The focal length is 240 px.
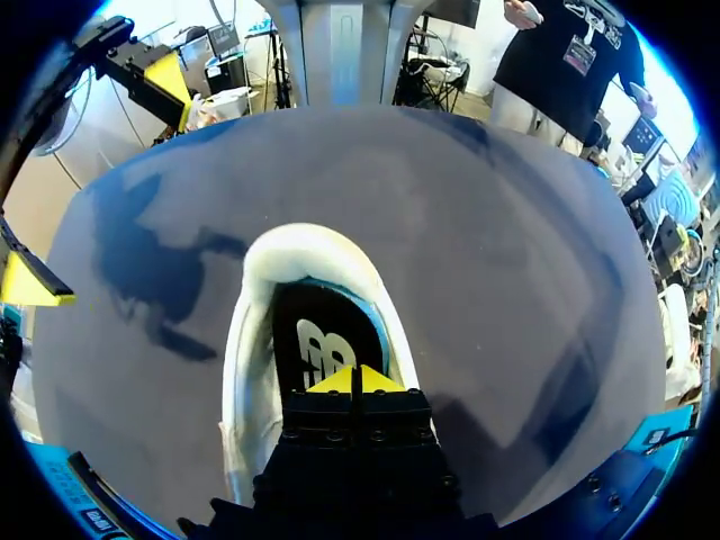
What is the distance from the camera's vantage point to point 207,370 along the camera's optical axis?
16.2cm

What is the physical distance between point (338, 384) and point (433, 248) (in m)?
0.17

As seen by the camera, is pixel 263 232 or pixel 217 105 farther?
pixel 217 105

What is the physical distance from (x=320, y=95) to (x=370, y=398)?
75.0 centimetres

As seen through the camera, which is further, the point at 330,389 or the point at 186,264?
the point at 186,264

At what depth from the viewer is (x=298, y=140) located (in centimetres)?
28.0

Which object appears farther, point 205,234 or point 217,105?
point 217,105

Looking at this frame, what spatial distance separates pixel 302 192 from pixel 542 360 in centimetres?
30.6

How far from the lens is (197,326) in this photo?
0.579ft

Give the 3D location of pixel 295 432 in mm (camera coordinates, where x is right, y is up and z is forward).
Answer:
(-21, -52, 64)

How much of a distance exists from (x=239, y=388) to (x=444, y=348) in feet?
0.50

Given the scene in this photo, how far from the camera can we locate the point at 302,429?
67mm

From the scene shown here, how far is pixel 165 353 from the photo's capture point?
6.40 inches

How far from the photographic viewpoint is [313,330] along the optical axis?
4.22 inches

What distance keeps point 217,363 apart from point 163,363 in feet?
0.22

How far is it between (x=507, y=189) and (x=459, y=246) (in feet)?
0.47

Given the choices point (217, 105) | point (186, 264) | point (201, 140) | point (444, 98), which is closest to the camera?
point (186, 264)

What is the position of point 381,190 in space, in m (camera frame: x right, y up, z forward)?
(0.026, 0.091, 0.244)

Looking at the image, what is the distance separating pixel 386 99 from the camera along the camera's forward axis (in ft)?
2.05

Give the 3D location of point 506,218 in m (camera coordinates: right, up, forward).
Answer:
(0.178, 0.068, 0.239)

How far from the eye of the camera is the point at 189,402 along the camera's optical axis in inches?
5.82

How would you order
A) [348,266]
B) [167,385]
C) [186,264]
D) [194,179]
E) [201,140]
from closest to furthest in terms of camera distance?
[348,266] < [167,385] < [186,264] < [194,179] < [201,140]

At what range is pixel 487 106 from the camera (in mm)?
1938
